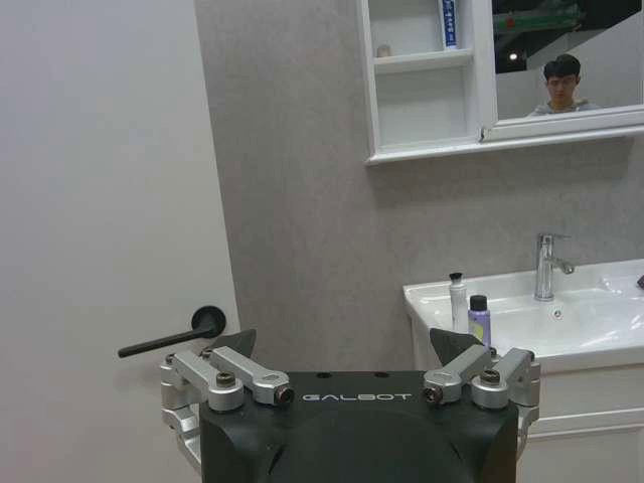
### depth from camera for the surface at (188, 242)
~58.6 cm

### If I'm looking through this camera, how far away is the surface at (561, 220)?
~114.8 cm

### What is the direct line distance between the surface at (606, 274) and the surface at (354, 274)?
~72.9 cm

